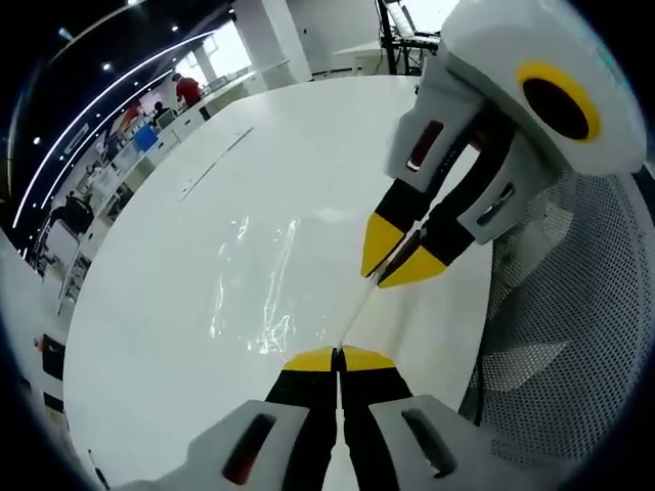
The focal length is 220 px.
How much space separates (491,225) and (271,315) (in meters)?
0.21

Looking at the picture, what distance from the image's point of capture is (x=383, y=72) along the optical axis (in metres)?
1.72

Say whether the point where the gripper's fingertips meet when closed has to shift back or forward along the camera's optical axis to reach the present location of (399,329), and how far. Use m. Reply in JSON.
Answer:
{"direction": "forward", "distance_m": 0.052}

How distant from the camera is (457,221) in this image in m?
0.10

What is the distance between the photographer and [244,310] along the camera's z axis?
0.22 m

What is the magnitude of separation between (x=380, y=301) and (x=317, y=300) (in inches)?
2.41

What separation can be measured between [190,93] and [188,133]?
211.8 cm

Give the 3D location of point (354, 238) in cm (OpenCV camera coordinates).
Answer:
(2.4, -0.9, 24.0)

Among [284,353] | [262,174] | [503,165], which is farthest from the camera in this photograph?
[262,174]

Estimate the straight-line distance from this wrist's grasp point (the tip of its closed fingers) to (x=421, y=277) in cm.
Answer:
6.6

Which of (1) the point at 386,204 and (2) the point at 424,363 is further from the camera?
(2) the point at 424,363

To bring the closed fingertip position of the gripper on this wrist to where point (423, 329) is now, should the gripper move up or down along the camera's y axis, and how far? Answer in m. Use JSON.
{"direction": "down", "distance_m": 0.023}

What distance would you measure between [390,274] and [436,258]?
33 millimetres

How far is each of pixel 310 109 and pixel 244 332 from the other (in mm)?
547

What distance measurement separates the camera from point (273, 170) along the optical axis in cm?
36.1

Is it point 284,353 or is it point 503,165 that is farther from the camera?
point 284,353

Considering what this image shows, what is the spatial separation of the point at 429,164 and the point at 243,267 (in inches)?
9.39

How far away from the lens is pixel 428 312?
0.583 feet

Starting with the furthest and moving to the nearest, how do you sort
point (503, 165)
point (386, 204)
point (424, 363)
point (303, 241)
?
point (303, 241) > point (424, 363) > point (386, 204) > point (503, 165)

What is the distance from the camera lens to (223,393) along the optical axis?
0.17m

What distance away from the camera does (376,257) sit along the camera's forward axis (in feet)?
0.44

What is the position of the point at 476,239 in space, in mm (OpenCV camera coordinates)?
(80, -4, 102)

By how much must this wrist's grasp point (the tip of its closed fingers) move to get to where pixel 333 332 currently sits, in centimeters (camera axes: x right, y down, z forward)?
(0.3, 2.9, 6.5)

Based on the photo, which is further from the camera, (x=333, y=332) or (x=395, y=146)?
(x=333, y=332)

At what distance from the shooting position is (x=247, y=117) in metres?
0.63

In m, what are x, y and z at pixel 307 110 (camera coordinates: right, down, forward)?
(-0.069, -0.367, 0.501)

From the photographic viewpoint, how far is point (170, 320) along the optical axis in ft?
0.78
